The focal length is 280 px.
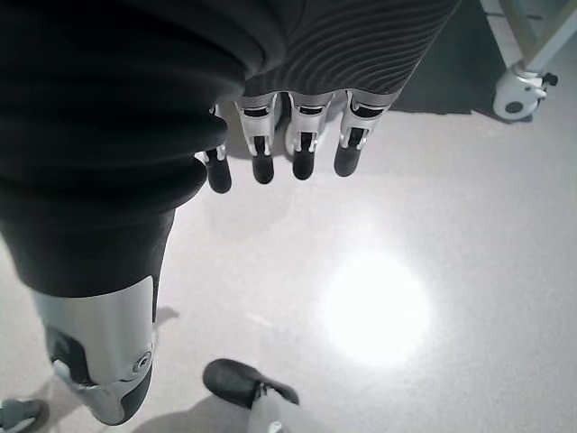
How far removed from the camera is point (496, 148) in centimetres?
69.1

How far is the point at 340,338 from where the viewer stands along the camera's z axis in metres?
0.569

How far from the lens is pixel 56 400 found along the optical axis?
21.22 inches

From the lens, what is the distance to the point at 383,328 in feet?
1.871

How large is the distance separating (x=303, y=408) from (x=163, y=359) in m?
0.292

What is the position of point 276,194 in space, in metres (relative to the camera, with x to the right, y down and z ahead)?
(-0.020, -0.062, 0.670)

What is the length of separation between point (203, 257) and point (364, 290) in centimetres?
36.2

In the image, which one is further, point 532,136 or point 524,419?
point 532,136

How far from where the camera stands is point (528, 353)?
54.5 centimetres

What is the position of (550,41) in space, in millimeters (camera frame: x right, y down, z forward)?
(552, -372, 566)

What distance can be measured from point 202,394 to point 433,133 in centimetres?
79.6

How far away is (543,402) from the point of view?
0.517 m

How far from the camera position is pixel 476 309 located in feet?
1.883

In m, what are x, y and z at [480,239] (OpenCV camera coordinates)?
(0.437, 0.042, 0.620)

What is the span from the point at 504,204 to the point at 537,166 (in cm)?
14.5

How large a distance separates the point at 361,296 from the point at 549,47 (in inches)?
25.94

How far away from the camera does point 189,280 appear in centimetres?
61.4

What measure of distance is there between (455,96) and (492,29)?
29.4 centimetres

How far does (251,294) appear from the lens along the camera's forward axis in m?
0.603
